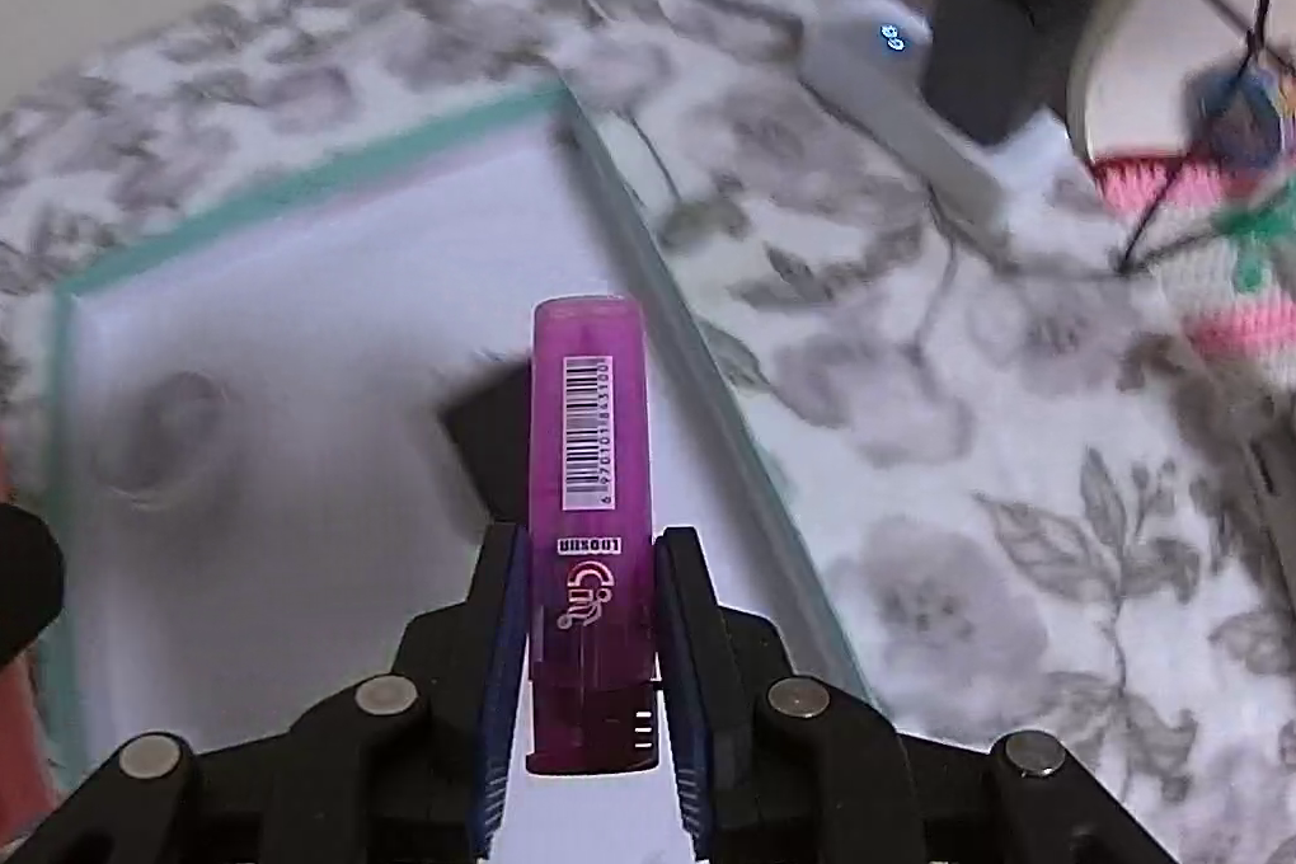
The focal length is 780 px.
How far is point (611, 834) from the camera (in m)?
0.185
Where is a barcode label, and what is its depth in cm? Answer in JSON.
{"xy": [590, 464], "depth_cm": 12.5}
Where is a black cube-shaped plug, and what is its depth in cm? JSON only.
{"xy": [484, 440], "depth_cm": 22.0}
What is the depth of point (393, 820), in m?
0.066
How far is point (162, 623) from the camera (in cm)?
23.0
